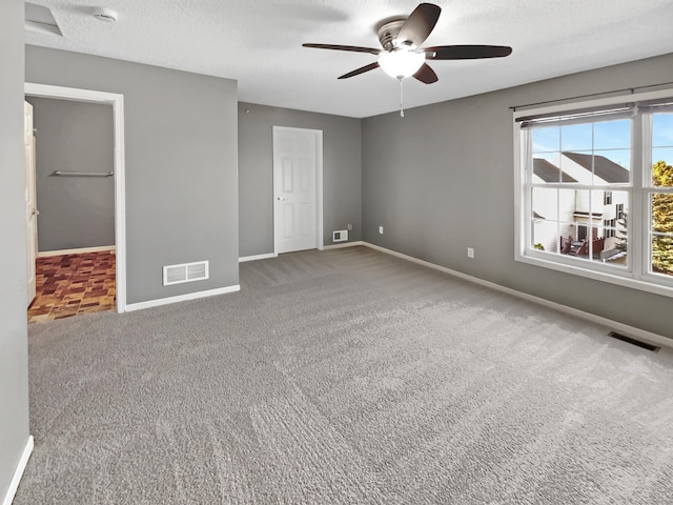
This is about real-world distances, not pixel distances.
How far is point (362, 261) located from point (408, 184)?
1345 millimetres

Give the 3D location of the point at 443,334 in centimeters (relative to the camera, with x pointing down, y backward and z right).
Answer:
(68, -320, 89)

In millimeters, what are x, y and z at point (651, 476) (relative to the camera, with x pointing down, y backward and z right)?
(985, -1688, 1388)

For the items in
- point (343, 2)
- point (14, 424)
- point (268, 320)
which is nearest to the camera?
point (14, 424)

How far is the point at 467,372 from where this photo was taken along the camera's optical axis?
2.57m

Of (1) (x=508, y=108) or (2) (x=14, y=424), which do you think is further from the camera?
(1) (x=508, y=108)

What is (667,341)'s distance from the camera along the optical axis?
305 cm

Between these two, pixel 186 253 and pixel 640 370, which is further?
pixel 186 253

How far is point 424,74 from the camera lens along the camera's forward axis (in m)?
2.75

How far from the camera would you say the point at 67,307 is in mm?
3766

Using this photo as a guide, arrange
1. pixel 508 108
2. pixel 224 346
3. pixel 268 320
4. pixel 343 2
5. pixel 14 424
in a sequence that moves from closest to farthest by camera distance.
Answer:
pixel 14 424 → pixel 343 2 → pixel 224 346 → pixel 268 320 → pixel 508 108

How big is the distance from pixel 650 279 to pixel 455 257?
83.7 inches

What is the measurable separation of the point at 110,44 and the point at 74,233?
408 centimetres

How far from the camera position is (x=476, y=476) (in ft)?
5.52

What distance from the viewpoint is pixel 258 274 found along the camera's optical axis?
5.07 metres

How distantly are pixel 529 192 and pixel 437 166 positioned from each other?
4.44 ft

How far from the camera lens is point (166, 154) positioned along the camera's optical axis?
3.74m

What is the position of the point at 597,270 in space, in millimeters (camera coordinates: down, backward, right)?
(172, -3576, 2441)

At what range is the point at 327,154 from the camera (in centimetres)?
644

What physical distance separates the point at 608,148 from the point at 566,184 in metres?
0.47

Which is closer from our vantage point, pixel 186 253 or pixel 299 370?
pixel 299 370

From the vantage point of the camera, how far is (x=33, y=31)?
278 cm

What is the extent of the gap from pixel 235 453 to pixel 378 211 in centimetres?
512
